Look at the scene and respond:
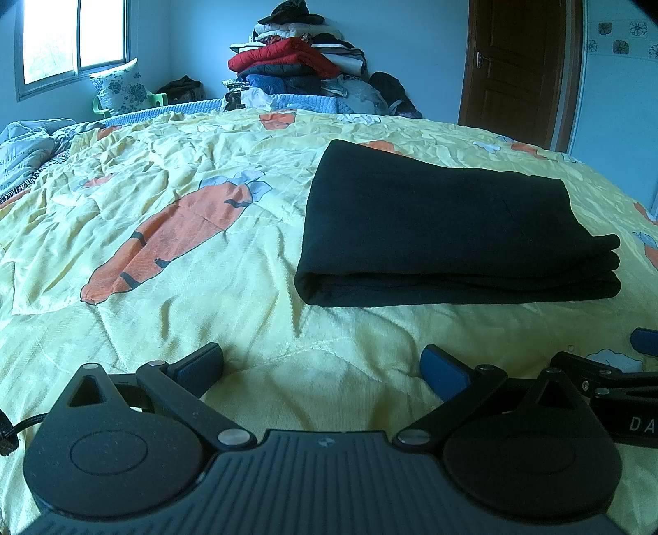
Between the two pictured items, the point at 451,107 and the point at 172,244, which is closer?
the point at 172,244

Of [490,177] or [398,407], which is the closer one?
[398,407]

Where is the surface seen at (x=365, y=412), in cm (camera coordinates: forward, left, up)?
(12.1, -1.6, -5.8)

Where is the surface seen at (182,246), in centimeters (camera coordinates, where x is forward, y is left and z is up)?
(22.0, 11.3, 2.3)

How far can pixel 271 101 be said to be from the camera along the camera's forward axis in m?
0.852

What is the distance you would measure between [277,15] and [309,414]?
2256 millimetres

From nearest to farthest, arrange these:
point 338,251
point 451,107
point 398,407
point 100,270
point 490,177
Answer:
point 398,407, point 338,251, point 100,270, point 490,177, point 451,107

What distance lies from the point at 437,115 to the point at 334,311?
2.454 meters

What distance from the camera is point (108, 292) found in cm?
17.3

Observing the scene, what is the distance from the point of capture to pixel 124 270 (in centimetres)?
19.1

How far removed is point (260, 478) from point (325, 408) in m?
0.079

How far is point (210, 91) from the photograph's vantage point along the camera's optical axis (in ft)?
7.540

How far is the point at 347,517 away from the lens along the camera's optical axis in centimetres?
3.9

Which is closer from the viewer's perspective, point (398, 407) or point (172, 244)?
point (398, 407)

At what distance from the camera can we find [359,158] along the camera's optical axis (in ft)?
0.899

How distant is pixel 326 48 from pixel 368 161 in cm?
192.3

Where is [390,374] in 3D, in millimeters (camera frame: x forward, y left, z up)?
(136, -29, -46)

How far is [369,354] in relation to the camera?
0.475ft

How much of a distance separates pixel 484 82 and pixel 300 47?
1.383 metres

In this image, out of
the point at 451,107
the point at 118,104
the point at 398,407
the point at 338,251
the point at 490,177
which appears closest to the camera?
the point at 398,407

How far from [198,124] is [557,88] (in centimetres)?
250.4

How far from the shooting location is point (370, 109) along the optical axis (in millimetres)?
1746

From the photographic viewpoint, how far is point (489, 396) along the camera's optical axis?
0.074 meters
